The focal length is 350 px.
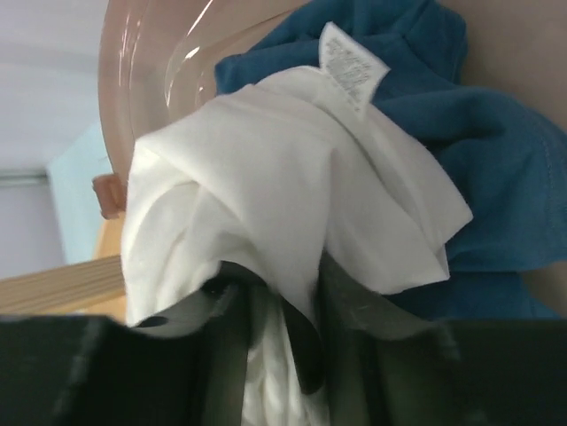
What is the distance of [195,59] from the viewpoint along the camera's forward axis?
29.2 centimetres

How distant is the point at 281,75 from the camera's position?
15.0cm

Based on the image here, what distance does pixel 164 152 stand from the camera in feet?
0.408

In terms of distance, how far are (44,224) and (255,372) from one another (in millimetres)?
846

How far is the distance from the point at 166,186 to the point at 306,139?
5.3 cm

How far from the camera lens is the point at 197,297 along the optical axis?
0.090 m

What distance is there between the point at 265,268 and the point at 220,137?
4.9 cm

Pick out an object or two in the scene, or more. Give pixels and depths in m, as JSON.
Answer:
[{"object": "blue garment", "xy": [478, 177], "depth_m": 0.134}, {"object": "white t-shirt", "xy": [266, 177], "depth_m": 0.114}]

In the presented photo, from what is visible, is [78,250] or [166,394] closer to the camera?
[166,394]

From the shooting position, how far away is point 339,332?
7.0 cm

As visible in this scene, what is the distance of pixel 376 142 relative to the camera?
129 mm

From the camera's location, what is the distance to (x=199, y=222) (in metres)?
0.112

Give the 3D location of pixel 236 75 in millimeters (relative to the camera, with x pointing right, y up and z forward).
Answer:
(-31, 86, 212)

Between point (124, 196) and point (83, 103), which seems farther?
point (83, 103)

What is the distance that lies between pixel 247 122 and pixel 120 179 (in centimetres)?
19.9

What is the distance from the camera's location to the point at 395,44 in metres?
0.173

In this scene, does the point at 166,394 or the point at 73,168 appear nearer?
the point at 166,394

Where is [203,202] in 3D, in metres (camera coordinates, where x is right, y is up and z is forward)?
(-0.028, 0.004, 0.114)
